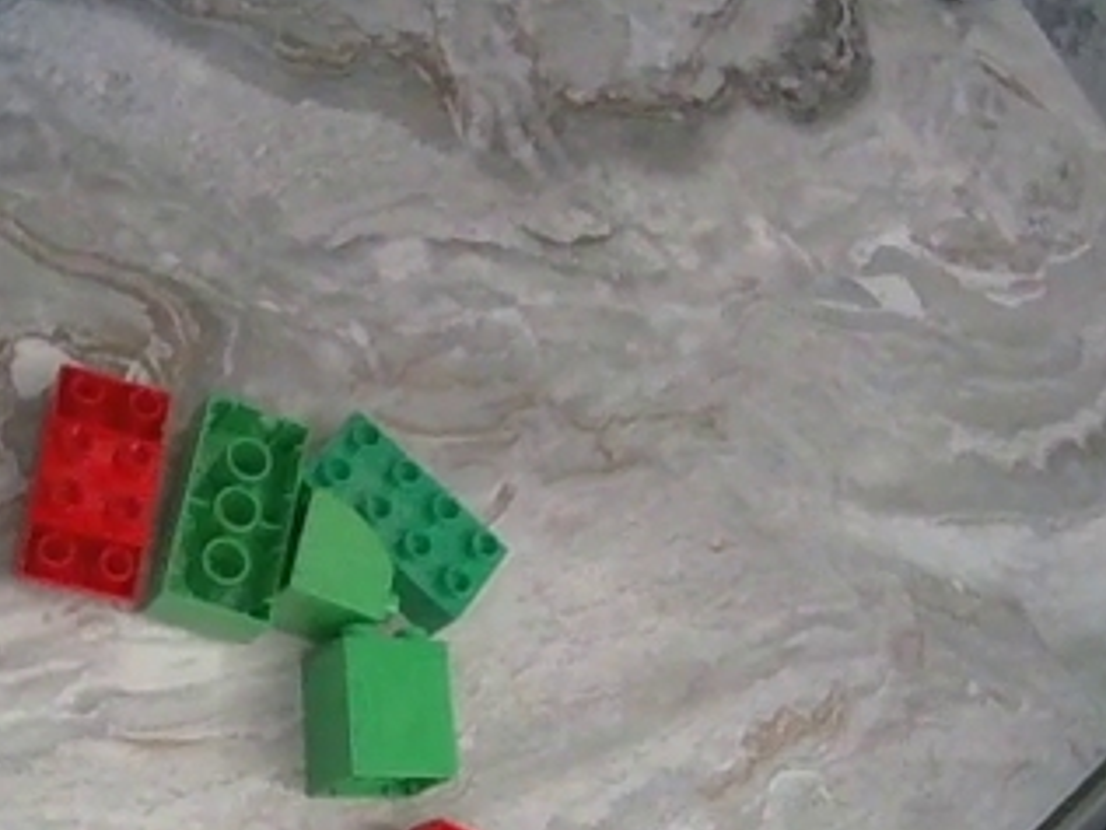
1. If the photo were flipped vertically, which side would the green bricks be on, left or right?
left
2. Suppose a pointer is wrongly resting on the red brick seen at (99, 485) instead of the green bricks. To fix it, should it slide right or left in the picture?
right
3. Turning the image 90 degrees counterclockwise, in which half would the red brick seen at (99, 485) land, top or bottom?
bottom
